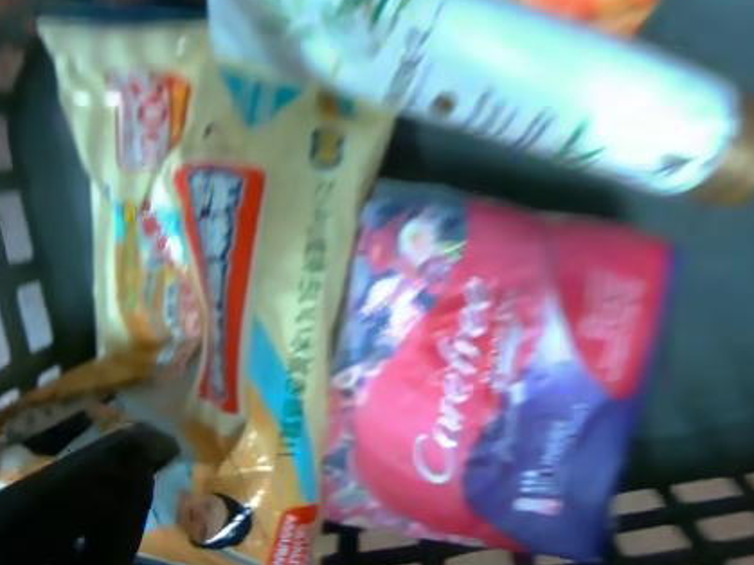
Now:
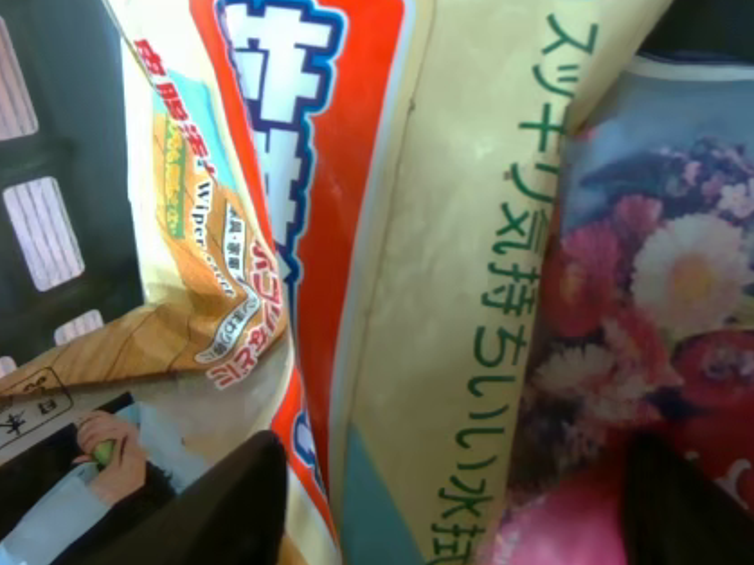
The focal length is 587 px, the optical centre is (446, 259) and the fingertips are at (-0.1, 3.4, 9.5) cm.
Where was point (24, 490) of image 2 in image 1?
[66, 439]
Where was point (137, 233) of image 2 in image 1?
[93, 313]
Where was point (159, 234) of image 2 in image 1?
[116, 311]
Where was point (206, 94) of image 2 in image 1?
[176, 220]
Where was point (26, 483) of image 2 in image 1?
[66, 436]
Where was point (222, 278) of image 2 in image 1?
[158, 328]
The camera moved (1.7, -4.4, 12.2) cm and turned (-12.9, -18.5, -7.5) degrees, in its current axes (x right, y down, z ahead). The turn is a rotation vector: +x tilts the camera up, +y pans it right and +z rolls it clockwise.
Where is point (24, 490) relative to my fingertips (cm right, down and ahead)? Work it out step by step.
In image 1: (66, 439)
Lens distortion: small
Without the rotation = (66, 439) rotated by (12.9, 18.5, 7.5) degrees = (294, 256)
Parallax in x = 294 - 24 = 270 px
Pixels from centre = 294 - 446 = -152 px
Depth = (focal length × move right - pixels from centre × move ahead) / parallax = (587 × 1.7 - (-152) × 12.2) / 270 = (997.9 - (-1854.4)) / 270 = 2852.3 / 270 = 10.6 cm
Right of the camera = (x - centre x) × depth / focal length = (24 - 446) × 10.6 / 587 = -7.6 cm
Down from the camera = (y - centre y) × depth / focal length = (490 - 259) × 10.6 / 587 = 4.2 cm
Offset = (right, down, depth) - fingertips = (-7.6, 4.2, 10.6) - (-0.1, 3.4, 9.5) = (-7.5, 0.8, 1.1) cm
If I closed now, would that point be between the fingertips? no
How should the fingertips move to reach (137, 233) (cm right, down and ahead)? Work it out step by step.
In image 1: (93, 313)
Lens distortion: small
Without the rotation = (93, 313) rotated by (12.9, 18.5, 7.5) degrees = (318, 151)
Parallax in x = 318 - 137 = 181 px
Pixels from centre = 318 - 446 = -128 px
Depth = (focal length × move right - pixels from centre × move ahead) / parallax = (587 × 1.7 - (-128) × 12.2) / 181 = (997.9 - (-1561.6)) / 181 = 2559.5 / 181 = 14.1 cm
Right of the camera = (x - centre x) × depth / focal length = (137 - 446) × 14.1 / 587 = -7.4 cm
Down from the camera = (y - centre y) × depth / focal length = (233 - 259) × 14.1 / 587 = -0.6 cm
Offset = (right, down, depth) - fingertips = (-7.4, -0.6, 14.1) - (-0.1, 3.4, 9.5) = (-7.3, -4.0, 4.6) cm
If I closed now, would that point be between the fingertips? no
